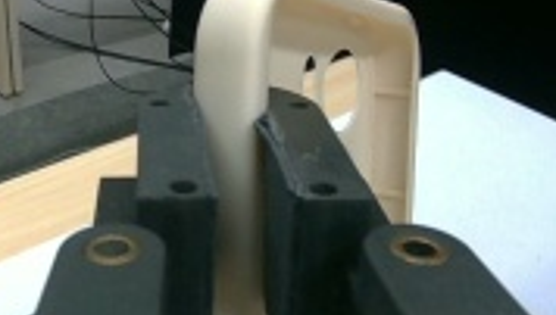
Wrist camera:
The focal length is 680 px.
Question: What's the z-distance of the point at (120, 95) from the camera? Round it.
Answer: 183 cm

Question: Which of these is closer to the viewer: the point at (432, 148) or the point at (254, 207)?
Answer: the point at (254, 207)

Question: Is the point at (182, 294) in excess of 20 cm from the lens? Reply YES or NO.
Answer: NO

Question: Say the depth of the point at (254, 148). Round it.
Answer: 10 cm

Question: what is distance of the point at (154, 138) to the camera
Round it.
Answer: 9 cm

Question: Find the depth of the point at (242, 14). Round it.
Answer: 10 cm

